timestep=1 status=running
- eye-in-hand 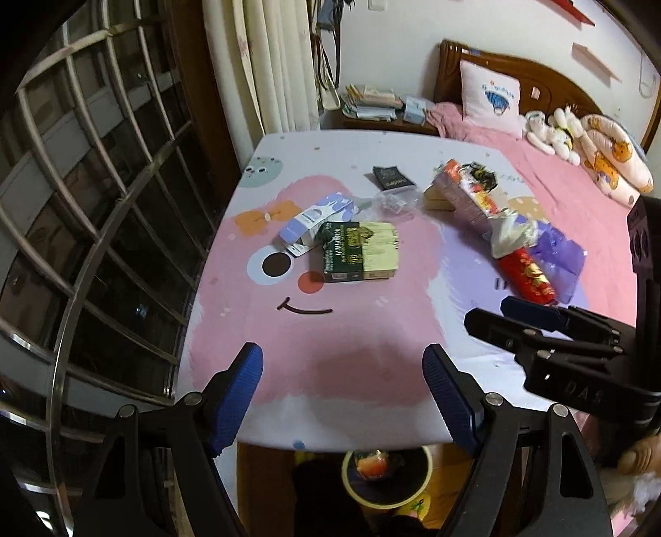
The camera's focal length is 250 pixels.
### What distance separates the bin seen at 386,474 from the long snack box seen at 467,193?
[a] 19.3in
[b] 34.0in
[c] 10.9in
b

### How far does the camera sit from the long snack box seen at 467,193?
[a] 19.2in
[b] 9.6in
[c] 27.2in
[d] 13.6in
d

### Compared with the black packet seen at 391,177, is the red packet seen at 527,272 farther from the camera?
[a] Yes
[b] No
b

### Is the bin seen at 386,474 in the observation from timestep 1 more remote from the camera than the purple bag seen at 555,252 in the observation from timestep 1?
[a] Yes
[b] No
a

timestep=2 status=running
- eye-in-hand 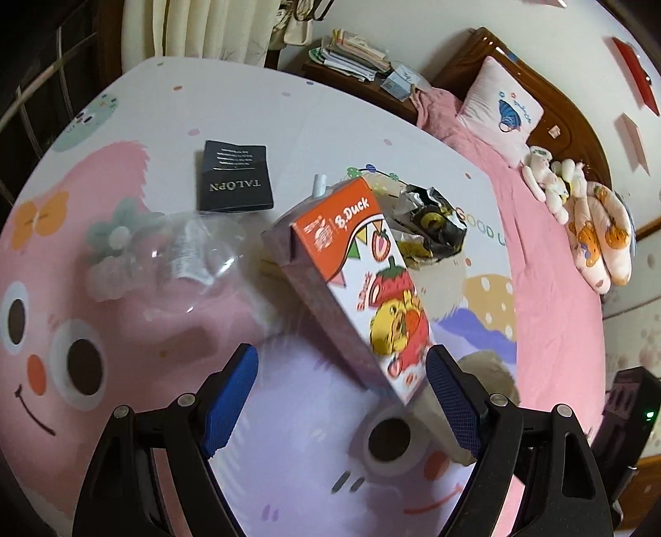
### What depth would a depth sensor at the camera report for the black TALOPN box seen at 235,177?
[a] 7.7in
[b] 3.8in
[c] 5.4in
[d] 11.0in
a

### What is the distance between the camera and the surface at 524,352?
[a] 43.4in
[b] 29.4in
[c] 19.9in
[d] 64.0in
c

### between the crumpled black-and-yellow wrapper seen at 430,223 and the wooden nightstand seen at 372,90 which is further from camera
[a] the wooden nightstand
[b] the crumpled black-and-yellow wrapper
a

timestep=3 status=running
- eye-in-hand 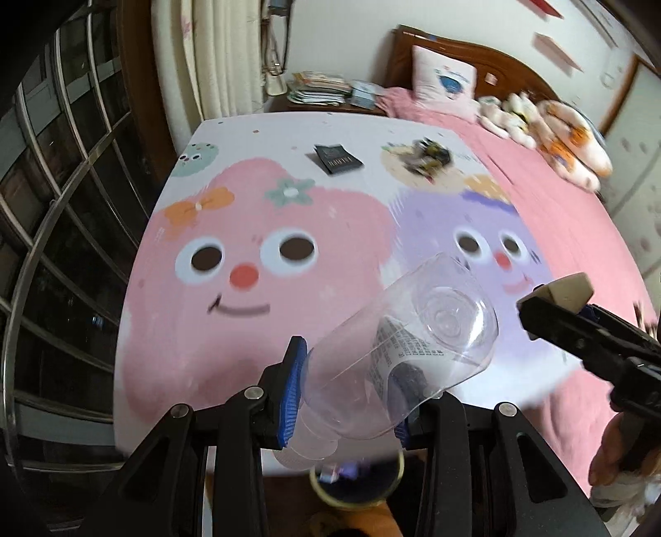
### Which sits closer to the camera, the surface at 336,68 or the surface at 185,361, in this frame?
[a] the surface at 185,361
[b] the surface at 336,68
a

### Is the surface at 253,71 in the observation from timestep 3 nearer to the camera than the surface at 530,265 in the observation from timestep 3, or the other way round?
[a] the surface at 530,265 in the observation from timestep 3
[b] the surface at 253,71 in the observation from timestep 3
a

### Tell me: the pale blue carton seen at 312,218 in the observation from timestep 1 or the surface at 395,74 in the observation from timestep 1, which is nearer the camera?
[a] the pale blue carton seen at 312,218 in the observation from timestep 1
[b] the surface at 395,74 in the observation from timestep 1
a

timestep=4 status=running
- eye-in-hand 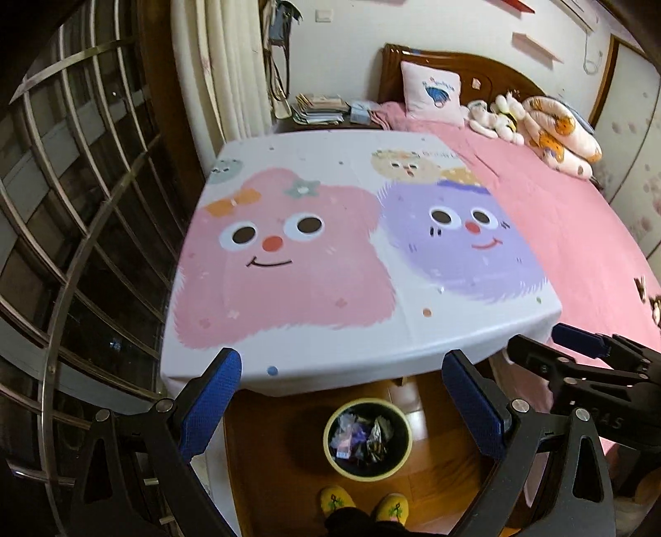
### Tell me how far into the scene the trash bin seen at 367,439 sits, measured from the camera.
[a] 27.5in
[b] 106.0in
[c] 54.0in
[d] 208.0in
a

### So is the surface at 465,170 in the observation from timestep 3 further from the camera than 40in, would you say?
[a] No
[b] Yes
a

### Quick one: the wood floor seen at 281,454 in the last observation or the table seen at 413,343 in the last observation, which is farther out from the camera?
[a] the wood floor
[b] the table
a

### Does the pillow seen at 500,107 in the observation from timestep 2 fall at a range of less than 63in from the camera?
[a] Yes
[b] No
a

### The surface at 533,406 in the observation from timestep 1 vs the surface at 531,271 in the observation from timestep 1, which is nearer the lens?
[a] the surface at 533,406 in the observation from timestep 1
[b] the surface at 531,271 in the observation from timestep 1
a

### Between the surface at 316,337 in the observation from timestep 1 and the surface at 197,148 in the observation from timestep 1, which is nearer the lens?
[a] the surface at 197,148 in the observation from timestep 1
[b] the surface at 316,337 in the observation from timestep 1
b

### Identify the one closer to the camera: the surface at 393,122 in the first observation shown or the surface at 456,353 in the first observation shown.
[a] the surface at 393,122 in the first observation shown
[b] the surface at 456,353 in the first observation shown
b

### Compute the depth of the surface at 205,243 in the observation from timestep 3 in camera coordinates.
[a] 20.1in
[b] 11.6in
b

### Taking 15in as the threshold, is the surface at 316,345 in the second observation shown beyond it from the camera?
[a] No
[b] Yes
a

